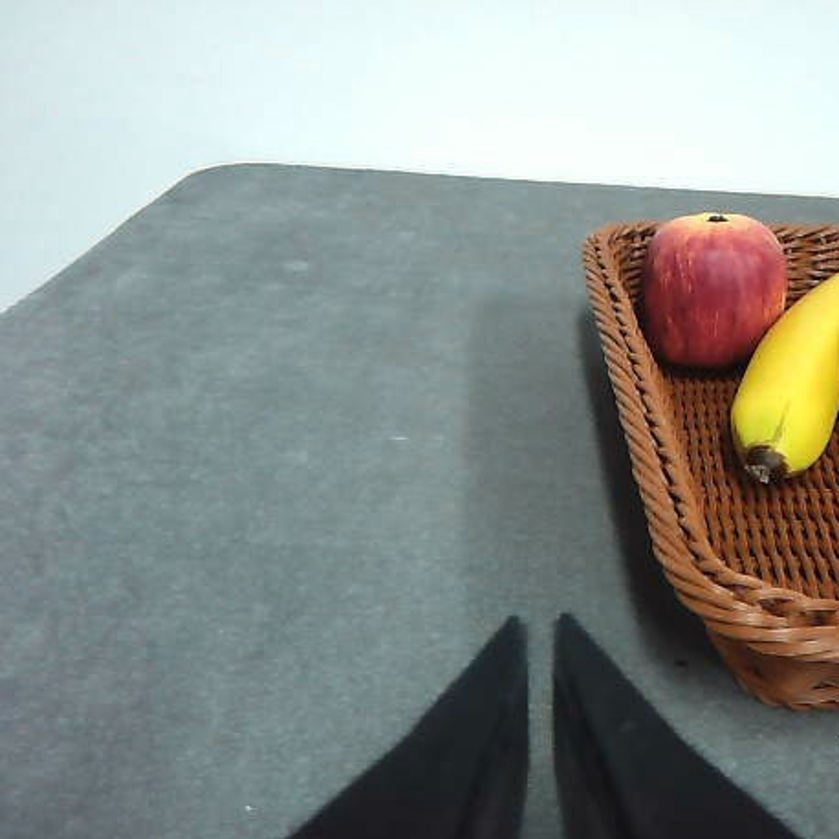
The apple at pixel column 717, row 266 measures 6.6 cm across.
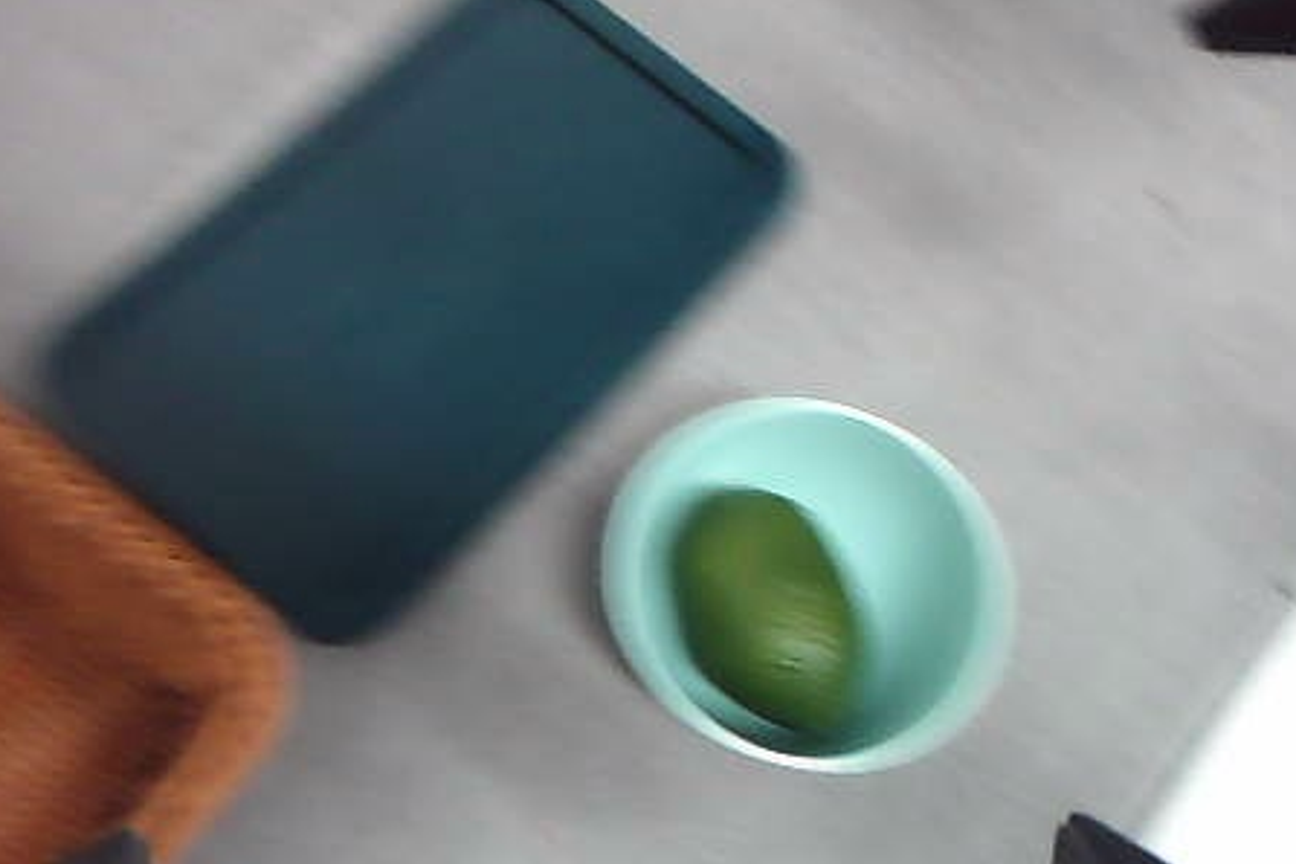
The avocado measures 5.2 cm across.
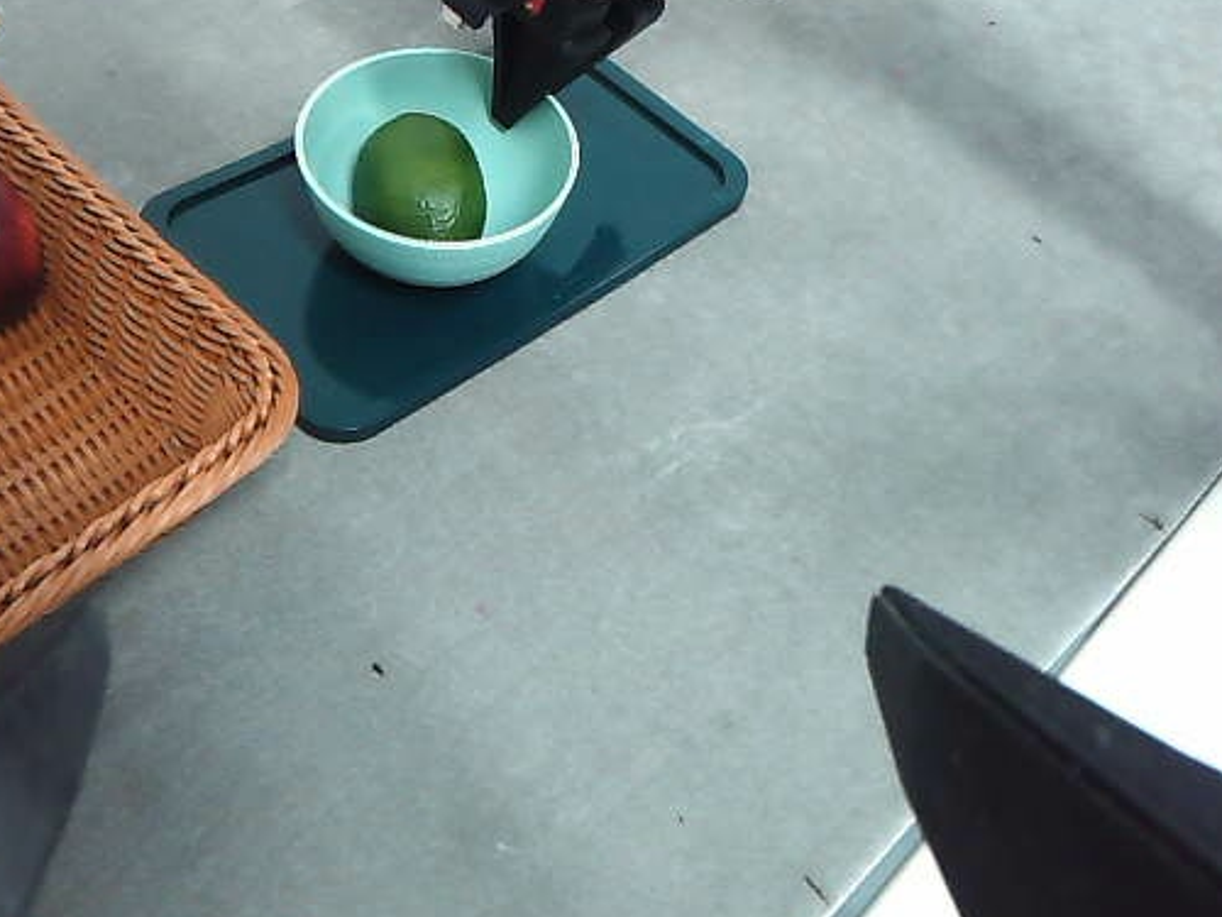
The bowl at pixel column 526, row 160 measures 12.0 cm across.
